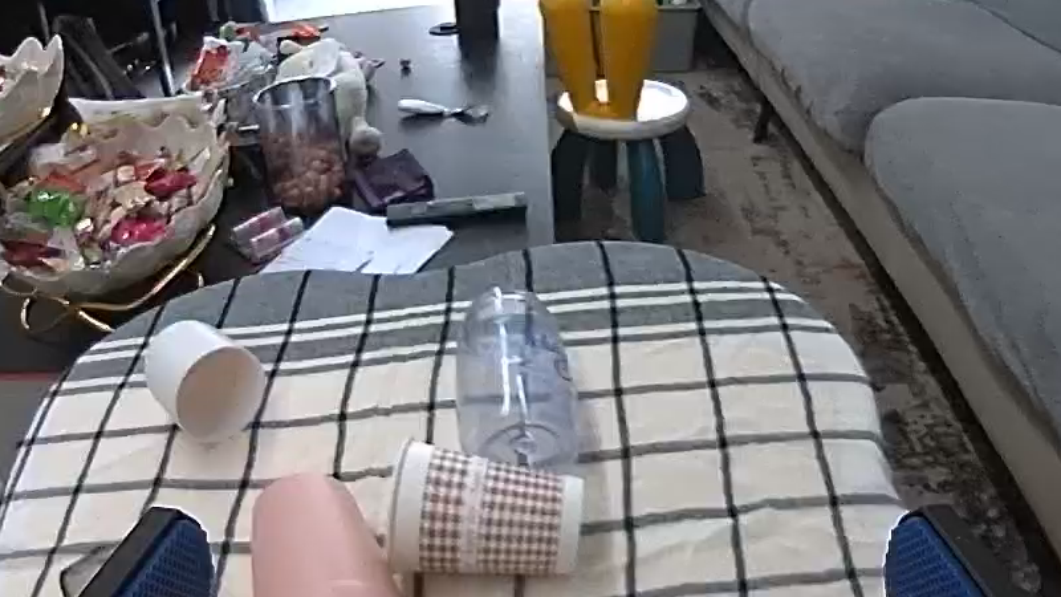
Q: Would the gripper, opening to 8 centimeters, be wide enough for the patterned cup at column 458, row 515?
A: Yes
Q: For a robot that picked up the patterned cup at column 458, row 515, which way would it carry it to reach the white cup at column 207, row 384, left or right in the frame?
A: Left
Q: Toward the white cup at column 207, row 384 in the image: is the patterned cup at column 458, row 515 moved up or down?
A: Up
